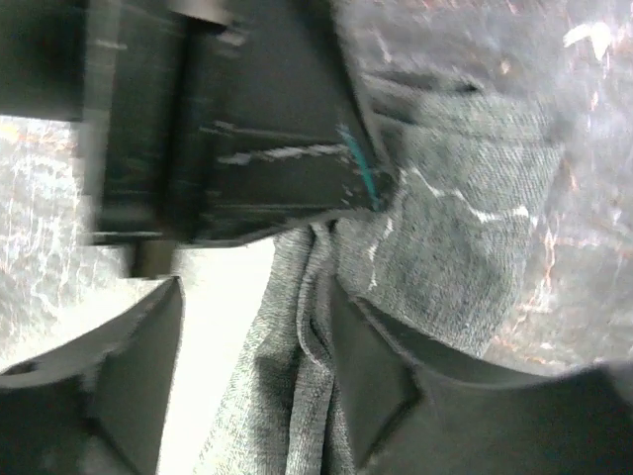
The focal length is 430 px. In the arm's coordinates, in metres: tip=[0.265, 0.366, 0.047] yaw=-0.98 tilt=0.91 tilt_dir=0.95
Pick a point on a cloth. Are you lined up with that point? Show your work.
Cloth: at (429, 257)
Spot straight below the gripper: (286, 275)
Error right in the picture ≈ 0.056 m
Error up in the picture ≈ 0.011 m
Picture right, in the arm's axes = (cos(yaw), sin(yaw)) = (cos(-0.98), sin(-0.98)) = (0.557, -0.830)
Picture up, in the arm's axes = (-sin(yaw), cos(yaw)) = (0.830, 0.557)
Move = error right × picture right + error up × picture up = 0.056 × (0.557, -0.830) + 0.011 × (0.830, 0.557) = (0.040, -0.040) m
New position = tip + move = (0.265, 0.366) + (0.040, -0.040) = (0.305, 0.326) m
Distance to move = √(0.040² + (-0.040)²) = 0.057 m
Lined up (within 0.02 m)? 0.057 ≥ 0.02, so no
